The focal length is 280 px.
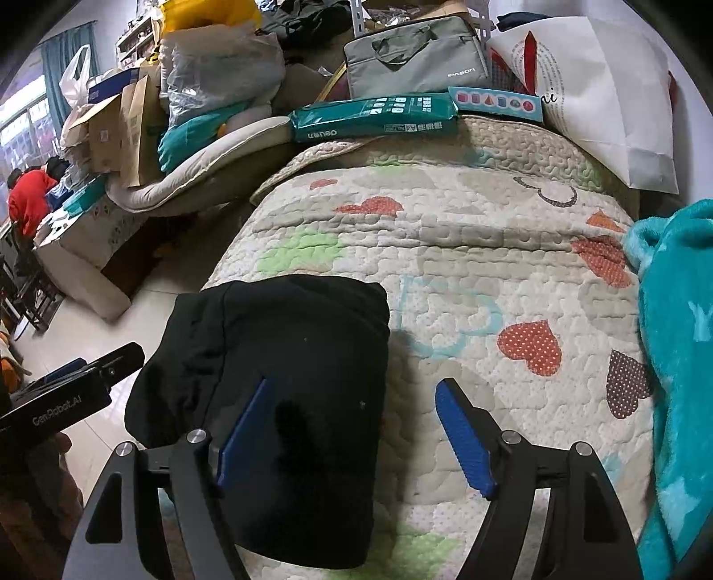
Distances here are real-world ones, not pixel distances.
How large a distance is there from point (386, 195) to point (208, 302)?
0.914 feet

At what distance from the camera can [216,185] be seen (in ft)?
1.531

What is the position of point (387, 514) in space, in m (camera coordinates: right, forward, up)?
(0.022, 0.135, -0.129)

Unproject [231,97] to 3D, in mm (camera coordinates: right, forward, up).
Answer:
(-300, 480, 519)

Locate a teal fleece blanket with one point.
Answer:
(678,339)

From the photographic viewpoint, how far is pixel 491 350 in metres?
0.202

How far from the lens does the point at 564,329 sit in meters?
0.197

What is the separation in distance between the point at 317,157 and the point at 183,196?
318 millimetres

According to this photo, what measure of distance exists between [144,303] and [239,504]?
1.070 metres

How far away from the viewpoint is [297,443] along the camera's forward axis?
0.113 meters

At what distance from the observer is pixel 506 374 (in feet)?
0.612

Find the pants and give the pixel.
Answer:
(285, 348)

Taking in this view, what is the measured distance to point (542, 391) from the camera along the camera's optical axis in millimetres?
170

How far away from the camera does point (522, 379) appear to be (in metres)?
0.180

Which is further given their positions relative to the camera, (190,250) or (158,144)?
(190,250)

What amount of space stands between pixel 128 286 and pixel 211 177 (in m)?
0.790

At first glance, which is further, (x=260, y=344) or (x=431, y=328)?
(x=431, y=328)

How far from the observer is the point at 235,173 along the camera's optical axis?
1.520 feet

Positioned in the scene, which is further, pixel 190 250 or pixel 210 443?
pixel 190 250
